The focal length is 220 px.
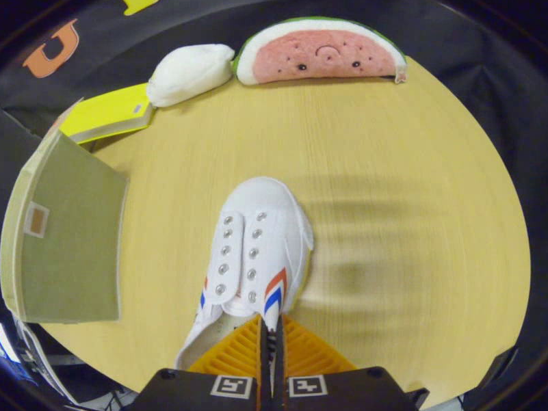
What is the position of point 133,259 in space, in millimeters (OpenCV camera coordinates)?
(-191, 78, 244)

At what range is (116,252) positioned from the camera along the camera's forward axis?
10.11 inches

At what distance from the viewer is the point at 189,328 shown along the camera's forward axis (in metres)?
0.194

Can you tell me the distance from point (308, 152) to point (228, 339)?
0.235m

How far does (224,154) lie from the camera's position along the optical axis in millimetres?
290

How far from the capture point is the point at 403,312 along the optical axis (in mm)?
155

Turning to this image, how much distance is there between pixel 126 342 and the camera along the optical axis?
0.623 ft

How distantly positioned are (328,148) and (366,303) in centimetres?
20.0

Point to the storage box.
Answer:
(61, 239)

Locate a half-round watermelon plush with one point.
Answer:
(321, 50)

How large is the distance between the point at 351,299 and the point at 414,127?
26.3cm

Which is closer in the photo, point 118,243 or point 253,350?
point 253,350

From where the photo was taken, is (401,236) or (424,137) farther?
(424,137)

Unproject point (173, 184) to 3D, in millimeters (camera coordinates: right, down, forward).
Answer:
(-139, -35, 283)

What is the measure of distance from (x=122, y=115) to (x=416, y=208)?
1.715ft

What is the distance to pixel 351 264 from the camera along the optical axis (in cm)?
18.9

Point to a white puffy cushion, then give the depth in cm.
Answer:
(190, 73), 29.4 cm

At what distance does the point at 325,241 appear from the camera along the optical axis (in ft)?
0.673

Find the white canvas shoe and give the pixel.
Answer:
(254, 249)

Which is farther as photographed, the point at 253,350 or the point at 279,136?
the point at 279,136

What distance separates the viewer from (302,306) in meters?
0.183
